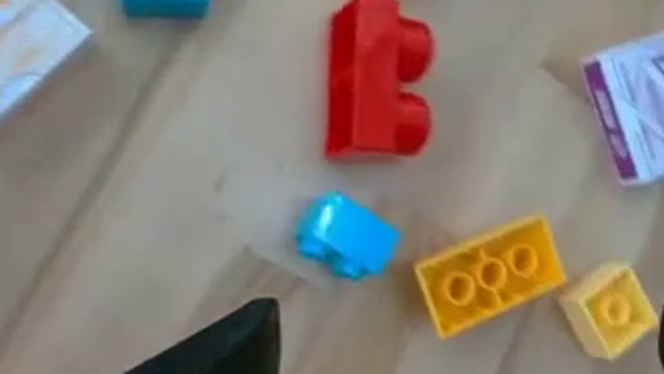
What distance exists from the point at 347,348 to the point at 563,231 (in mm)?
117

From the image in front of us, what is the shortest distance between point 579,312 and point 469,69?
12.2 centimetres

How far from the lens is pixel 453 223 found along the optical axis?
0.300 metres

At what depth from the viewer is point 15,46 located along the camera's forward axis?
250 millimetres

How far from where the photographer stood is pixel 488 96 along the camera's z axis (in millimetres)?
310

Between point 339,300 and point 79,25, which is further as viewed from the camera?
point 339,300

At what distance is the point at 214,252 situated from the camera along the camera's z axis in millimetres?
276

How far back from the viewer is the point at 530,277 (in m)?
0.287

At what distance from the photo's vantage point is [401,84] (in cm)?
29.9

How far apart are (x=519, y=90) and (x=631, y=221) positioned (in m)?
0.088

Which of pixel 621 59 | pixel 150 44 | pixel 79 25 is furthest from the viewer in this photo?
pixel 621 59

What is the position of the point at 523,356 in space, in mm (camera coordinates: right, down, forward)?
(89, 78, 300)

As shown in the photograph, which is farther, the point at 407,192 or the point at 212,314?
the point at 407,192

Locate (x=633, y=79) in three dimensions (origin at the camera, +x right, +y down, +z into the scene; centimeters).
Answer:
(14.5, -5.2, 30.9)

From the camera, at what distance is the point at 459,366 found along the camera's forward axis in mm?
293

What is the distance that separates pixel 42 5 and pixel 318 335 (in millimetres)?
161

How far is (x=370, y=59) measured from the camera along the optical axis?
265 mm

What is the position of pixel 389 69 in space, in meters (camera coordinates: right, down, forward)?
(0.023, -0.046, 0.267)

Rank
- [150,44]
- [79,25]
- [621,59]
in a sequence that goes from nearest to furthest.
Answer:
[79,25]
[150,44]
[621,59]

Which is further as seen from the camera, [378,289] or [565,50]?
[565,50]

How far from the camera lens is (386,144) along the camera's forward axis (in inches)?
10.40

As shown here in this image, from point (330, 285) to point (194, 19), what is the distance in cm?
12.2

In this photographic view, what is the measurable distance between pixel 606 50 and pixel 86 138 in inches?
9.61
